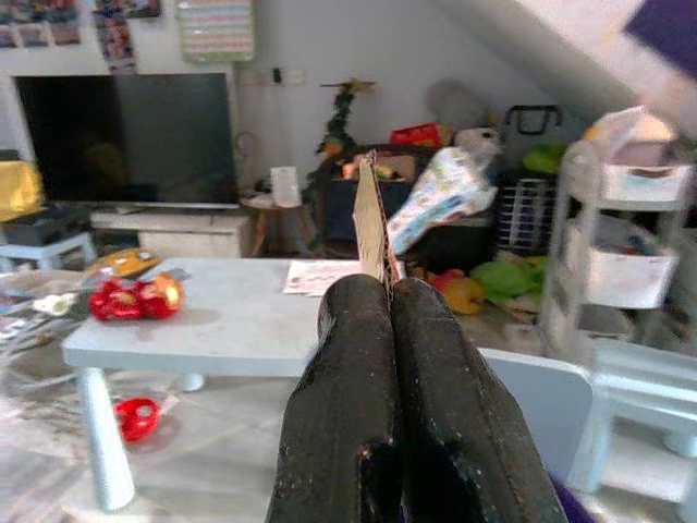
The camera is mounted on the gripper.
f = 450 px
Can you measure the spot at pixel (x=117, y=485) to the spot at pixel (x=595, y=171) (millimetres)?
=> About 1483 mm.
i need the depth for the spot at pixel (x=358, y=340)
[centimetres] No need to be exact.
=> About 7 cm.
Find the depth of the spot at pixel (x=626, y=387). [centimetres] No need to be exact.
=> About 101 cm.
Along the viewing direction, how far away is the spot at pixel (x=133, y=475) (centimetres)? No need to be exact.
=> About 116 cm.
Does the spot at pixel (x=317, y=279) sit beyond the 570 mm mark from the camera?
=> Yes.
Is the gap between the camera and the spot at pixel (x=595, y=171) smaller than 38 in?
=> No.
